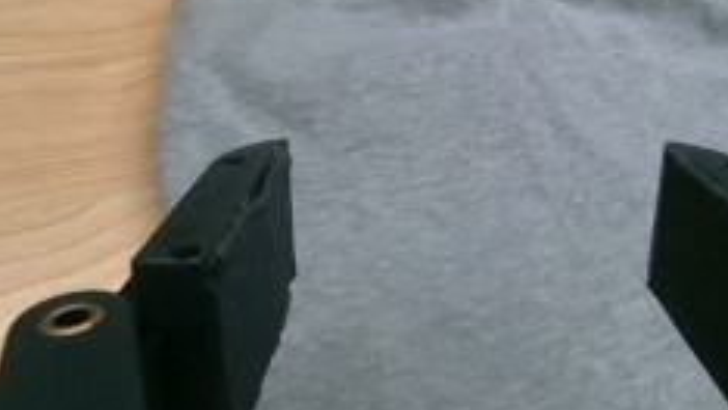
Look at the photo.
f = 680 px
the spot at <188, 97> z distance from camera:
0.223 m
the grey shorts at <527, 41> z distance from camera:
0.271 m
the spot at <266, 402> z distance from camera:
0.175 m
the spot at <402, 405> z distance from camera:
0.179 m
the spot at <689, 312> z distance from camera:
0.089 m
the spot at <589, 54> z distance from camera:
0.274 m
